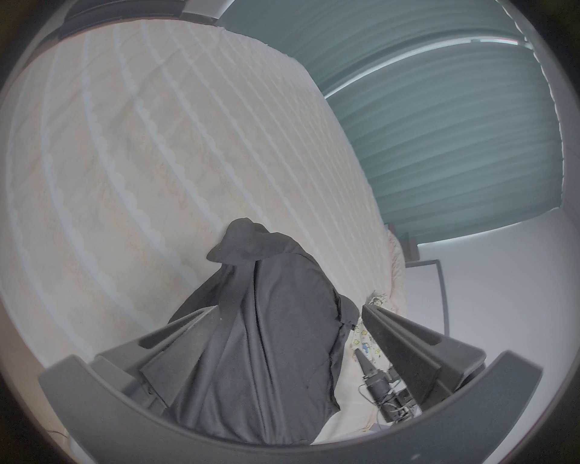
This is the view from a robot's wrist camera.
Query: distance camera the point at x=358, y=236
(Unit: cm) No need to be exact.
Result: 64
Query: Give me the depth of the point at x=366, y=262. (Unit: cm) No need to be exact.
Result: 66
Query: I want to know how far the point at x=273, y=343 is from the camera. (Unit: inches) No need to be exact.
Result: 9
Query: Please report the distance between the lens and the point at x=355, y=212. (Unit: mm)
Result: 669
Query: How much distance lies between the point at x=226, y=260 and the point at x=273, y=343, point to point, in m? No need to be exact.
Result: 0.17
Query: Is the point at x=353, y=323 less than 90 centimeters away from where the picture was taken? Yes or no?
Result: Yes
